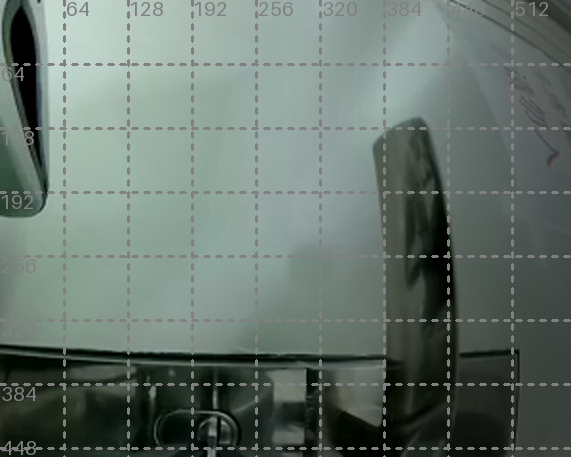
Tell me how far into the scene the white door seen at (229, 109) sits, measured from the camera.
181 mm
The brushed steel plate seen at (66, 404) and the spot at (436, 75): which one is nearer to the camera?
The brushed steel plate seen at (66, 404)
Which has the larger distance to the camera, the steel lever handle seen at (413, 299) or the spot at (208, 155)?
The spot at (208, 155)
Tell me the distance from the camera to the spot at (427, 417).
73 mm
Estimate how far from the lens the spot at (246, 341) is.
130 mm
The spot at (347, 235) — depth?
165 mm
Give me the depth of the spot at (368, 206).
175 mm
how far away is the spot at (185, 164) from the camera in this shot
160 mm
